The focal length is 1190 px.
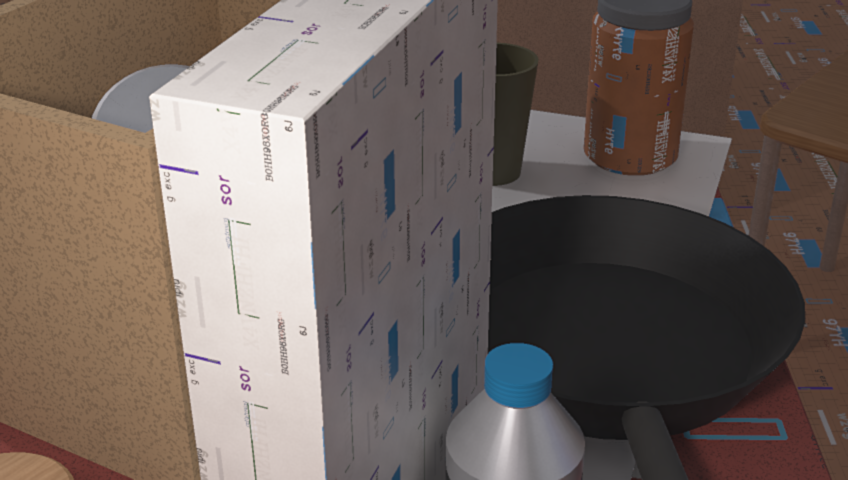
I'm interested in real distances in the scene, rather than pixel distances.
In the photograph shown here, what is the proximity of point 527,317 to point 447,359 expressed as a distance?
0.809ft

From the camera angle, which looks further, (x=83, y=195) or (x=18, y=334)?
(x=18, y=334)

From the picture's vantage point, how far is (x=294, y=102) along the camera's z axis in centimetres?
37.3

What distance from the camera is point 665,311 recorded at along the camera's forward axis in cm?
80.8

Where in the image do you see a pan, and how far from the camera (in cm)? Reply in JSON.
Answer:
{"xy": [640, 314], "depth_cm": 80.5}

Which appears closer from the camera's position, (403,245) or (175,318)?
(403,245)

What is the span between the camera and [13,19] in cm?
69.9

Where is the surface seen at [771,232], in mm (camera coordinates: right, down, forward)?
(709, -15, 2434)

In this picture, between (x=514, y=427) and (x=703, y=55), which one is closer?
(x=514, y=427)

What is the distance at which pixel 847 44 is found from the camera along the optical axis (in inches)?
129.78

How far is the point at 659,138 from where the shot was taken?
96.2 cm

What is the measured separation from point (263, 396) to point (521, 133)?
1.832ft

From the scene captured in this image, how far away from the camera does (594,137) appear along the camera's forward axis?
0.981 meters

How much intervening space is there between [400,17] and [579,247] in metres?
0.450

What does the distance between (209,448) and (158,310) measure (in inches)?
6.13

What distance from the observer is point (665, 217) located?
849 millimetres

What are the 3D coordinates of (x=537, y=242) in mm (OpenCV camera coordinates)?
(81, 2, 855)

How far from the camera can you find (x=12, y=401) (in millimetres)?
701
